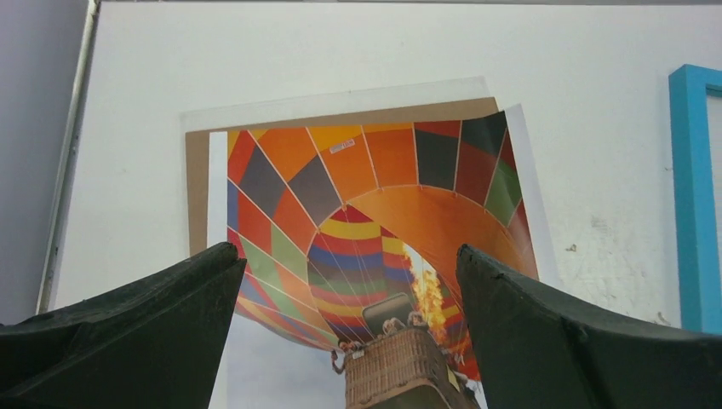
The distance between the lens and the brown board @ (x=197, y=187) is thirty-three centimetres.
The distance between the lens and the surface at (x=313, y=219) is thirty-three centimetres.
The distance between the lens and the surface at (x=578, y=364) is six centimetres.
